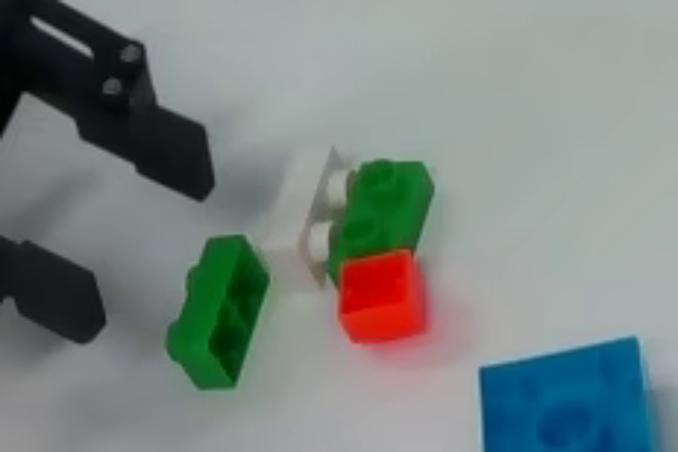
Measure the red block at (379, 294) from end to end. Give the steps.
Real span ≈ 1.8 cm
Opposite edges: (372, 255), (388, 339)
Span in pixels = √((388 - 372)² + (339 - 255)²) = 86 px
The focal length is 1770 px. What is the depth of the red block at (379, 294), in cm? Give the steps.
Distance from the camera = focal length × real span / span in pixels = 1770 × 1.8 / 86 = 37.0 cm
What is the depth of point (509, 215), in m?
0.399
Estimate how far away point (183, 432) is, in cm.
38.7
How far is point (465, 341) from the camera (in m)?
0.376
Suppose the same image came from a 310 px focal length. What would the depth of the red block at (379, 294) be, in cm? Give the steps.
Distance from the camera = focal length × real span / span in pixels = 310 × 1.8 / 86 = 6.5 cm
